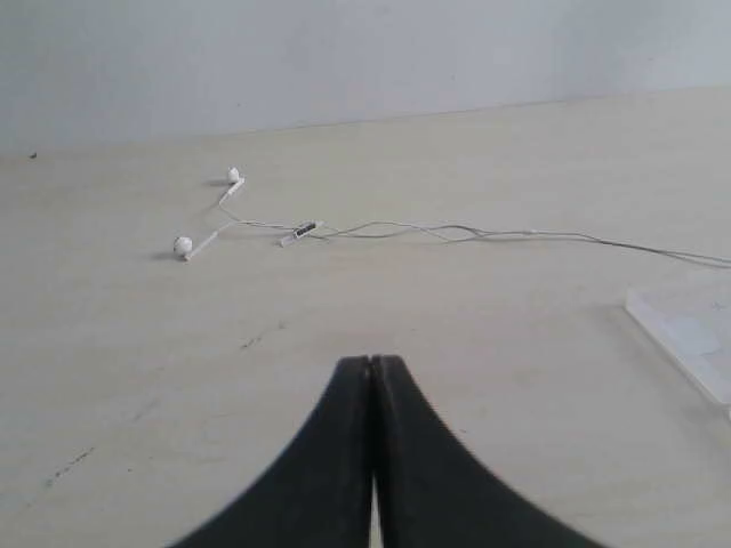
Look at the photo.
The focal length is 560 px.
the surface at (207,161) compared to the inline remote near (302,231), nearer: inline remote near (302,231)
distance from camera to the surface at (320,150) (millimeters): 616
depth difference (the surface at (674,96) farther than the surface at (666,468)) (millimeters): 409
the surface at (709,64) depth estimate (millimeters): 708
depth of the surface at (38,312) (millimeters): 411
